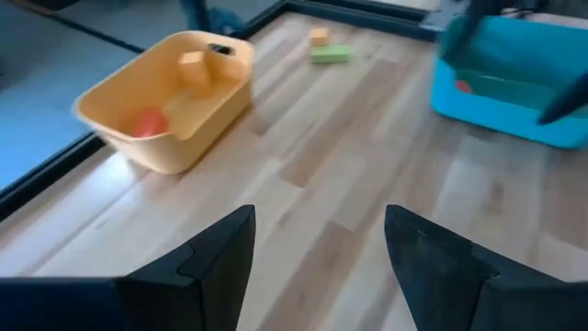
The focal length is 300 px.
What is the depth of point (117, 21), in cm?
270.0
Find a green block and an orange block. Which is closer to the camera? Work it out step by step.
Green block: at (333, 53), depth ≈ 49.1 cm
Orange block: at (195, 73), depth ≈ 42.3 cm
Depths: 42.3 < 49.1
Closer to the camera: orange block
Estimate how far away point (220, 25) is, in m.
0.571
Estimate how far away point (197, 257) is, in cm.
6.5
